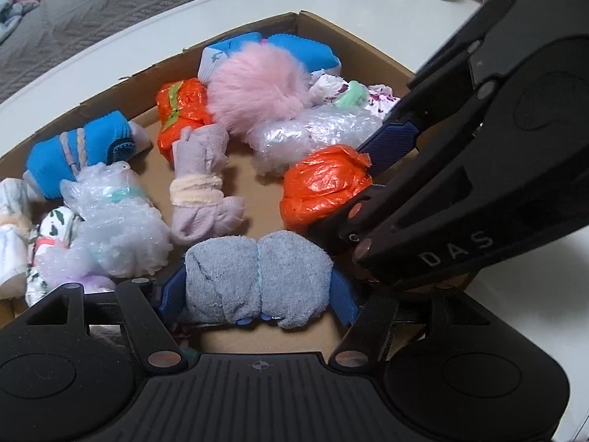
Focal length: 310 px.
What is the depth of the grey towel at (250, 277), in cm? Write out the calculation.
True span ≈ 6.1 cm
Endpoints: (186, 274), (330, 282)
Span in pixels = √((330 − 186)² + (282 − 274)²) = 144 px
Distance from the camera = focal length × true span ÷ span in pixels = 310 × 6.1 ÷ 144 = 13.1 cm
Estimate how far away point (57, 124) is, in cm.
18.4
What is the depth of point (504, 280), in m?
0.145
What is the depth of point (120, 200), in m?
0.146
